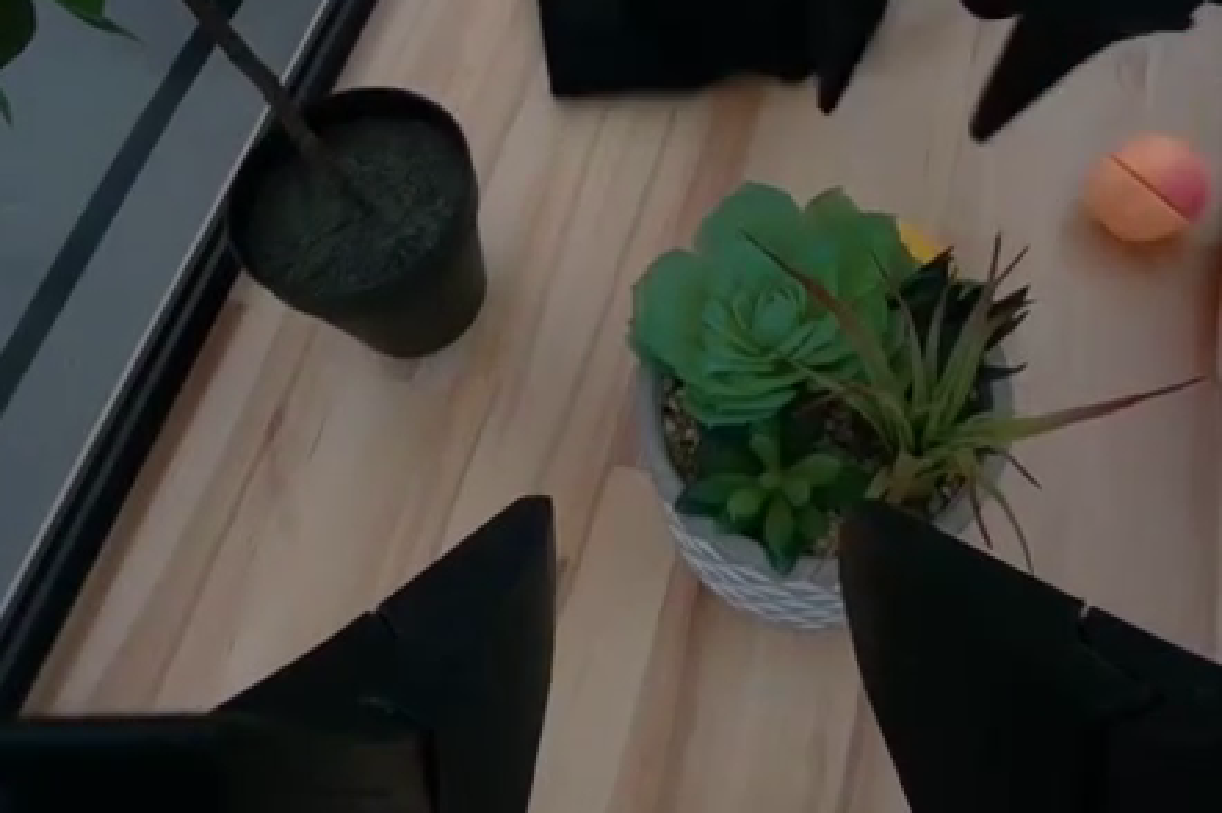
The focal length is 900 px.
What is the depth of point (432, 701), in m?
0.061
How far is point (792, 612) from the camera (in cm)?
35.3
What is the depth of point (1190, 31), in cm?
50.1
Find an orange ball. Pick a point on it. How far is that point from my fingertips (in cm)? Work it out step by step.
Where the fingertips would meet: pixel (703, 549), depth: about 11.0 cm
Orange ball: pixel (1145, 194), depth: about 42.5 cm
Ahead = object depth - fingertip depth = 42.5 - 11.0 = 31.5 cm
Right of the fingertips: about 24.1 cm
Down from the fingertips: about -11.4 cm
Total distance = sqrt(ahead^2 + right^2 + down^2) = sqrt(31.5^2 + 24.1^2 + (-11.4)^2) = 41.3 cm
